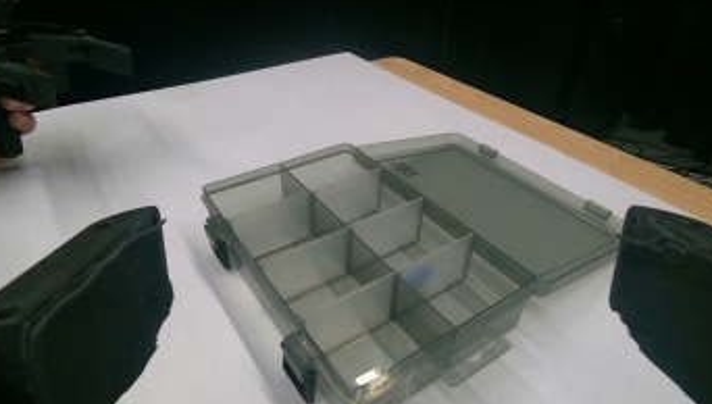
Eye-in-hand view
Q1. Of the surface at [103, 188] and the surface at [556, 40], which one is farther from the camera?
A. the surface at [556, 40]
B. the surface at [103, 188]
A1. A. the surface at [556, 40]

Q2. Let me know the depth of the surface at [484, 269].
A. 12 inches
B. 21 inches
C. 36 inches
D. 7 inches
A2. A. 12 inches

Q3. please estimate depth for the surface at [382, 284]
A. 10 inches
B. 5 inches
A3. A. 10 inches

Q4. What is the distance between the camera and the surface at [588, 271]?
A. 12 inches
B. 23 inches
A4. A. 12 inches

Q5. How far back from the lens is the surface at [317, 282]?
A. 24 inches
B. 12 inches
A5. B. 12 inches

Q6. What's the camera depth reading for the surface at [334, 246]?
A. 44 inches
B. 23 inches
C. 87 inches
D. 11 inches
A6. D. 11 inches

Q7. Give me the direct distance from the surface at [484, 269] to the surface at [334, 246].
A. 4 inches
B. 11 inches
C. 6 inches
A7. A. 4 inches

